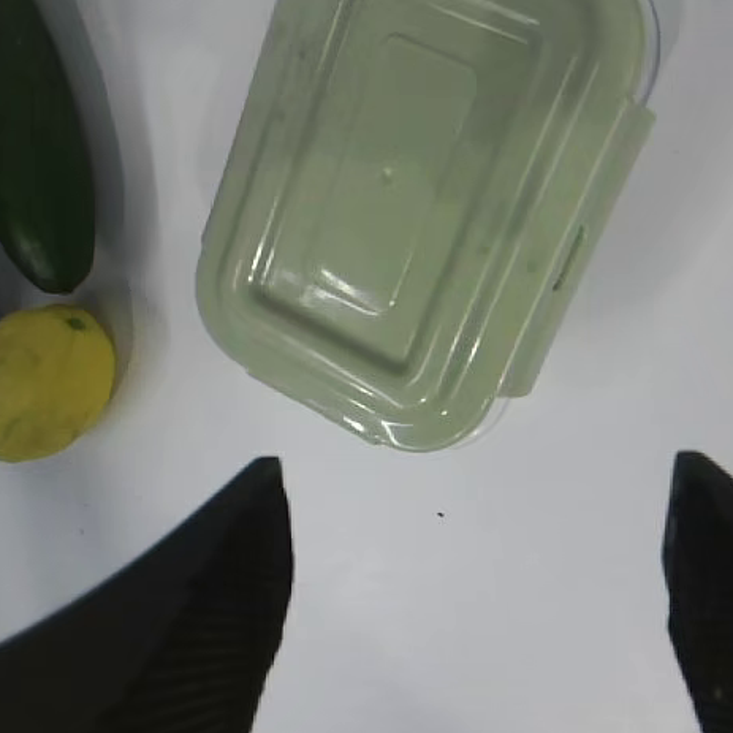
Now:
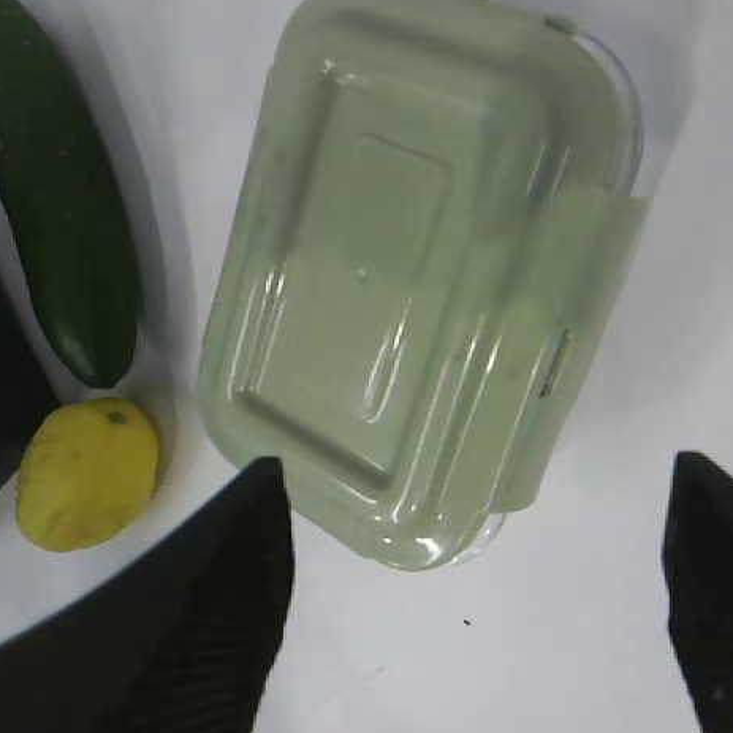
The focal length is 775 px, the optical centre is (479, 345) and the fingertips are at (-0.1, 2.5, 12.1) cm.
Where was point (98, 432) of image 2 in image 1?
[59, 337]
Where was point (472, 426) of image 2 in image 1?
[492, 316]
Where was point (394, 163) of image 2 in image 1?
[424, 64]
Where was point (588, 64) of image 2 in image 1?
out of view
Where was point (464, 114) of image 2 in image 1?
[498, 19]
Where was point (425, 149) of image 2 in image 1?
[456, 52]
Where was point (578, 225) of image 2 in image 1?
[602, 131]
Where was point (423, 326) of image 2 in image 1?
[447, 222]
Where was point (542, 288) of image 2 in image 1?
[565, 188]
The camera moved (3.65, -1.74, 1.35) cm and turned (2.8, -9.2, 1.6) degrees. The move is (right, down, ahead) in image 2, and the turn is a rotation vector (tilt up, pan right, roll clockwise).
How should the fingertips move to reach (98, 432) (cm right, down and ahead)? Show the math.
Match in image 1: (59, 337)
Lens distortion: small
Corrected for the turn = (59, 337) rotated by (-2.8, 9.2, -1.6) degrees = (208, 383)
Disparity in x = 208 - 98 = 110 px
Pixels from centre = 208 - 479 = -271 px
Depth = (focal length * move right - pixels from centre * move ahead) / disparity = (775 * 3.65 - (-271) * 1.35) / 110 = (2828.75 - (-365.85)) / 110 = 3194.6 / 110 = 29.0 cm
Right of the camera = (x - centre x) * depth / focal length = (98 - 479) * 29.0 / 775 = -14.3 cm
Down from the camera = (y - centre y) * depth / focal length = (432 - 345) * 29.0 / 775 = 3.3 cm
From the fingertips = (right, down, depth) - fingertips = (-14.3, 3.3, 29.0) - (-0.1, 2.5, 12.1) = (-14.2, 0.8, 16.9) cm
Between the fingers? no
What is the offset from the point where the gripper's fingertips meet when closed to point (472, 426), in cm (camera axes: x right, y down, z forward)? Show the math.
Match in image 1: (492, 316)
Lens distortion: small
Corrected for the turn = (492, 316) rotated by (-2.8, 9.2, -1.6) degrees = (618, 352)
Disparity in x = 618 - 472 = 146 px
Pixels from centre = 618 - 479 = 139 px
Depth = (focal length * move right - pixels from centre * move ahead) / disparity = (775 * 3.65 - 139 * 1.35) / 146 = (2828.75 - 187.65) / 146 = 2641.1 / 146 = 18.1 cm
Right of the camera = (x - centre x) * depth / focal length = (472 - 479) * 18.1 / 775 = -0.2 cm
Down from the camera = (y - centre y) * depth / focal length = (426 - 345) * 18.1 / 775 = 1.9 cm
From the fingertips = (right, down, depth) - fingertips = (-0.2, 1.9, 18.1) - (-0.1, 2.5, 12.1) = (-0.1, -0.6, 6.0) cm
Between the fingers? no
